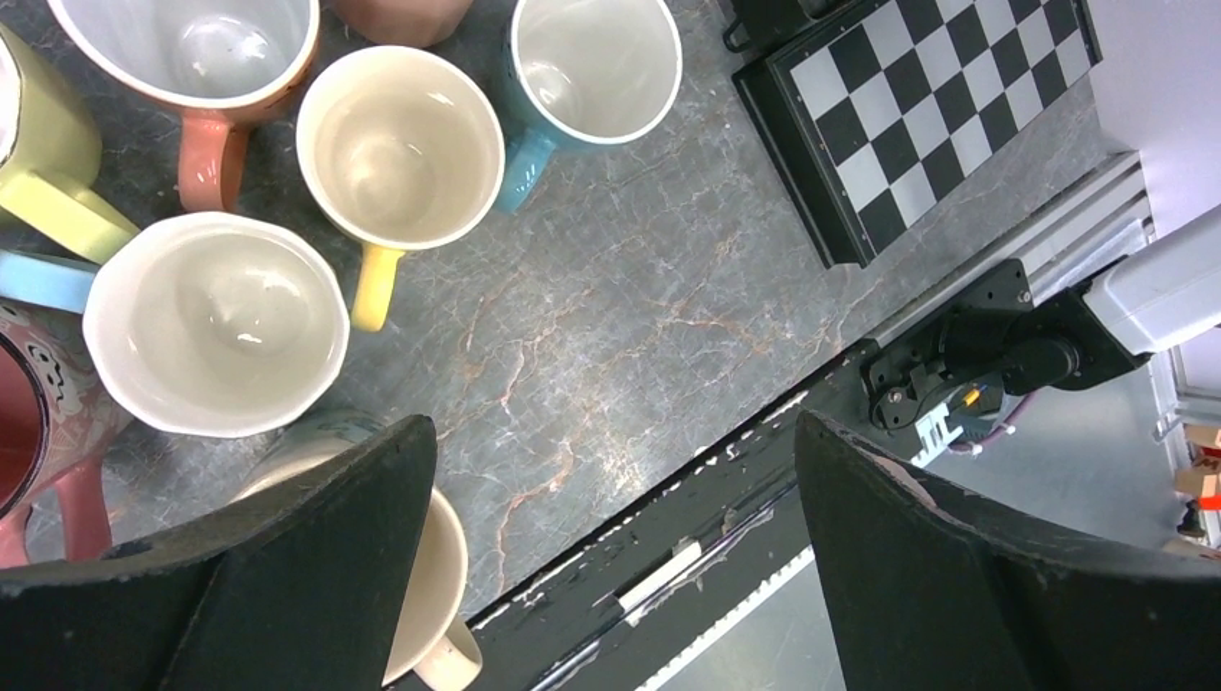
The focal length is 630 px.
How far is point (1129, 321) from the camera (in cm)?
37.5
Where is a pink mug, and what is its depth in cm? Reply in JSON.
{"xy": [61, 416], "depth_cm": 20.8}
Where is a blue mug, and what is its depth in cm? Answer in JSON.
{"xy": [48, 281], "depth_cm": 21.0}
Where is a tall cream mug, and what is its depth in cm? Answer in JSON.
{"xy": [401, 144], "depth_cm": 33.4}
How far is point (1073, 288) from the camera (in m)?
0.404
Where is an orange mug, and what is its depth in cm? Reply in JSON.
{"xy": [213, 56], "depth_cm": 30.0}
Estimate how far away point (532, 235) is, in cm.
37.9
